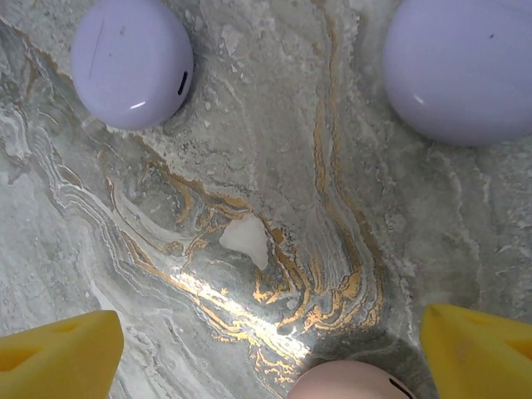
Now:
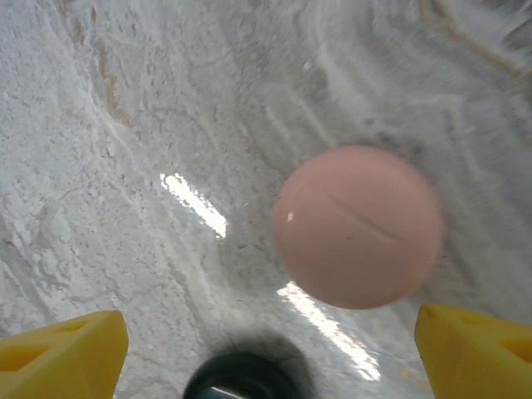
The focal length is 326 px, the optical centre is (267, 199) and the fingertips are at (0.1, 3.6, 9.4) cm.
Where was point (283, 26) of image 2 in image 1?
[69, 271]
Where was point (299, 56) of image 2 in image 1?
[81, 288]
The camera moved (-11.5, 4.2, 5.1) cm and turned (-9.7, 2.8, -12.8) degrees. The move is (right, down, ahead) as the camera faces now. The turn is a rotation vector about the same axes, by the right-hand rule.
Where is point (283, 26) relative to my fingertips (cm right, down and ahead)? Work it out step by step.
Match in image 1: (69, 271)
Lens distortion: small
Without the rotation = (69, 271) rotated by (9.7, -2.8, 12.8) degrees = (44, 169)
Parallax in x = 44 - 283 = -239 px
Pixels from centre = 44 - 267 = -223 px
Depth = (focal length × move right - pixels from centre × move ahead) / parallax = (326 × (-11.5) - (-223) × 5.1) / (-239) = (-3749 - (-1137.3)) / (-239) = -2611.7 / (-239) = 10.9 cm
Right of the camera = (x - centre x) × depth / focal length = (283 - 267) × 10.9 / 326 = 0.5 cm
Down from the camera = (y - centre y) × depth / focal length = (26 - 199) × 10.9 / 326 = -5.8 cm
Offset = (right, down, depth) - fingertips = (0.5, -5.8, 10.9) - (0.1, 3.6, 9.4) = (0.4, -9.4, 1.5) cm
Would the fingertips close on that exact spot? no
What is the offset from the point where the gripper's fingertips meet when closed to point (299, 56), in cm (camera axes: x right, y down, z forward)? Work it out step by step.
Match in image 1: (81, 288)
Lens distortion: small
Without the rotation = (81, 288) rotated by (9.7, -2.8, 12.8) degrees = (54, 188)
Parallax in x = 54 - 299 = -245 px
Pixels from centre = 54 - 267 = -213 px
Depth = (focal length × move right - pixels from centre × move ahead) / parallax = (326 × (-11.5) - (-213) × 5.1) / (-245) = (-3749 - (-1086.3)) / (-245) = -2662.7 / (-245) = 10.9 cm
Right of the camera = (x - centre x) × depth / focal length = (299 - 267) × 10.9 / 326 = 1.1 cm
Down from the camera = (y - centre y) × depth / focal length = (56 - 199) × 10.9 / 326 = -4.8 cm
Offset = (right, down, depth) - fingertips = (1.1, -4.8, 10.9) - (0.1, 3.6, 9.4) = (1.0, -8.4, 1.5) cm
Would the fingertips close on that exact spot? no
